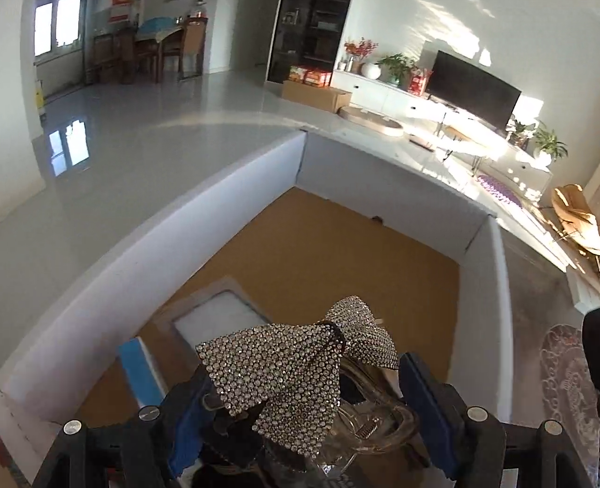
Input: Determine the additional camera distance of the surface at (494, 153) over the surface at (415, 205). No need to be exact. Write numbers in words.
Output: One hundred eighty-six centimetres.
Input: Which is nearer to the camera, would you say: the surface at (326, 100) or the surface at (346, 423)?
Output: The surface at (346, 423).
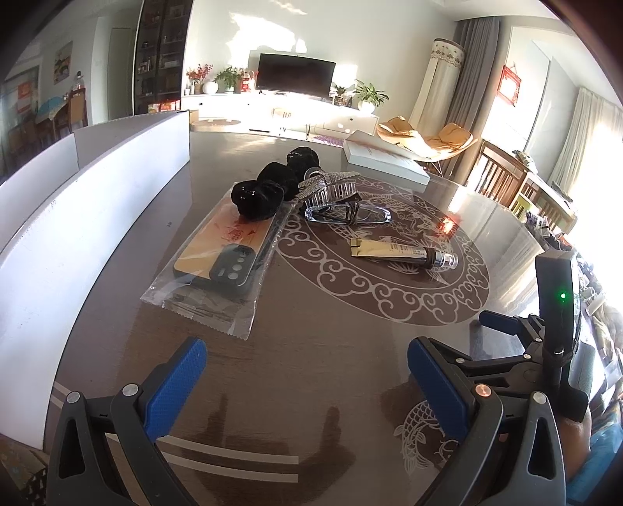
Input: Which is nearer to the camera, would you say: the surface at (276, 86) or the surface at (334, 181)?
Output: The surface at (334, 181).
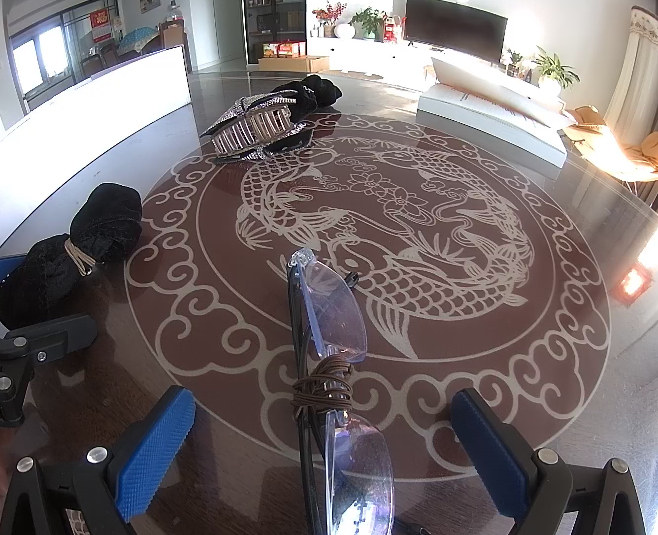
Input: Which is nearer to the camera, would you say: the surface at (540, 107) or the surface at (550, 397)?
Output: The surface at (550, 397).
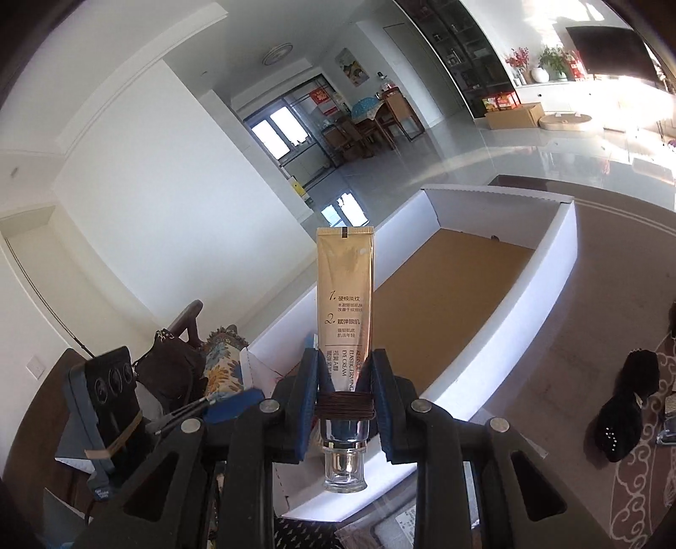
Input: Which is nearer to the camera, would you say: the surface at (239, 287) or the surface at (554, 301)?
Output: The surface at (554, 301).
